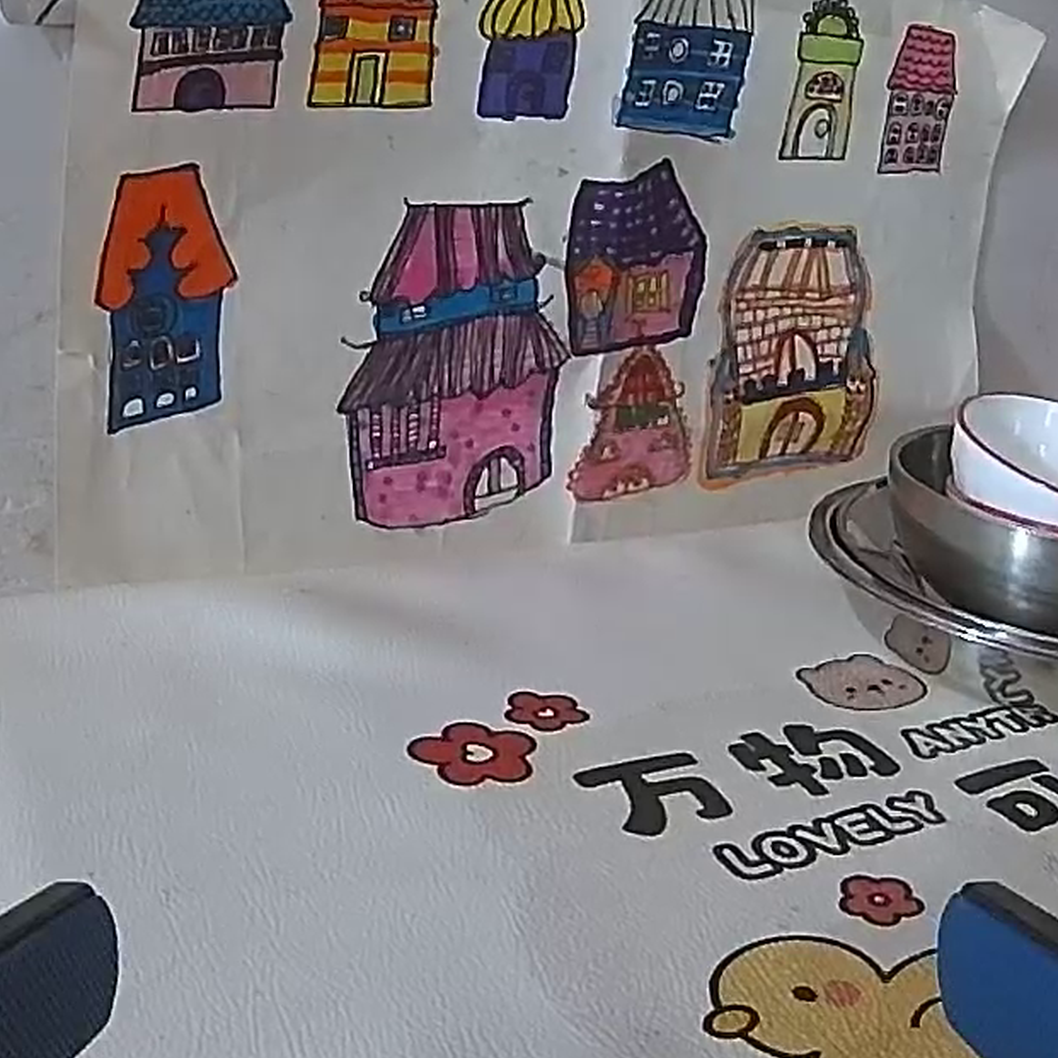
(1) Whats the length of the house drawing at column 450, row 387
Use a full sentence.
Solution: The length of the house drawing at column 450, row 387 is about 4.3 inches.
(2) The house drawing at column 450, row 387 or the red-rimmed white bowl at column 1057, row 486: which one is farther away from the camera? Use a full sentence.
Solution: Of the house drawing at column 450, row 387 and the red-rimmed white bowl at column 1057, row 486, the one farther from the camera is the house drawing.
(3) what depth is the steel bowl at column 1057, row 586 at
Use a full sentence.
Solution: From the lens, the steel bowl at column 1057, row 586 is about 13.7 inches away.
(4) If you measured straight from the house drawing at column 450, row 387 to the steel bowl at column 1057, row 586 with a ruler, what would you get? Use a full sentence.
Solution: Measured in 3D, the distance from the house drawing at column 450, row 387 to the steel bowl at column 1057, row 586 is 8.1 inches.
